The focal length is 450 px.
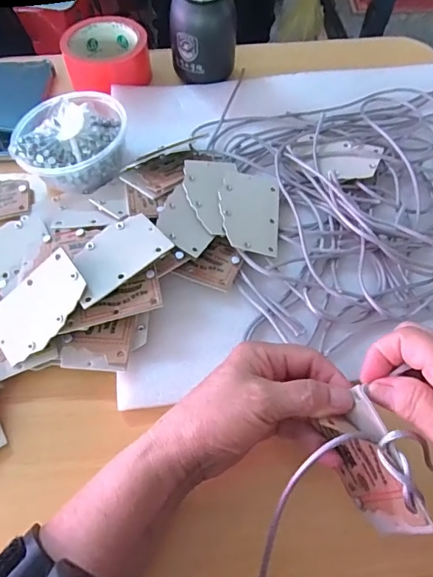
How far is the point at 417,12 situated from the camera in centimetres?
188.0

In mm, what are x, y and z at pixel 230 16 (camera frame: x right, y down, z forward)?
(15, -297, 487)

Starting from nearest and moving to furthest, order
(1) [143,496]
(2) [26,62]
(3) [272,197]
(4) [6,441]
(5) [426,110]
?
(1) [143,496]
(4) [6,441]
(3) [272,197]
(5) [426,110]
(2) [26,62]

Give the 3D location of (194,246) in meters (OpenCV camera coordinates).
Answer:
(-0.019, -0.035, 0.374)

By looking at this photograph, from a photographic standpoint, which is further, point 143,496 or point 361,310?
point 361,310

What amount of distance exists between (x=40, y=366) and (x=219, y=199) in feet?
0.674

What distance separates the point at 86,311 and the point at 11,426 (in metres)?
0.101

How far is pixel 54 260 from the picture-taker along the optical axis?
0.352m

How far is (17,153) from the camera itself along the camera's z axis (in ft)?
1.320

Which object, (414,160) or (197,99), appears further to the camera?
(197,99)

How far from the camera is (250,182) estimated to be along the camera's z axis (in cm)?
41.9

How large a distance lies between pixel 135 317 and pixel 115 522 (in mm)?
157

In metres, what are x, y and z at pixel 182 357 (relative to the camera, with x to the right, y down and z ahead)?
(-0.027, 0.054, 0.351)

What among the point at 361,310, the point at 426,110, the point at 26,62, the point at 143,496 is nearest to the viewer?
the point at 143,496

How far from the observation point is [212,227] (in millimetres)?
386

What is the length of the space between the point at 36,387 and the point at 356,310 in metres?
0.263

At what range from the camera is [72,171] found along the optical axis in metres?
0.414

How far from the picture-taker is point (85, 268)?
35.1 centimetres

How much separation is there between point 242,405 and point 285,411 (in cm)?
2.6

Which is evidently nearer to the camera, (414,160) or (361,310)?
(361,310)

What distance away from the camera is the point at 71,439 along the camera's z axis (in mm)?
334

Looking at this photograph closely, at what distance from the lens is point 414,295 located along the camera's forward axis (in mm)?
374

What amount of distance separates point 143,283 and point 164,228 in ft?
0.175
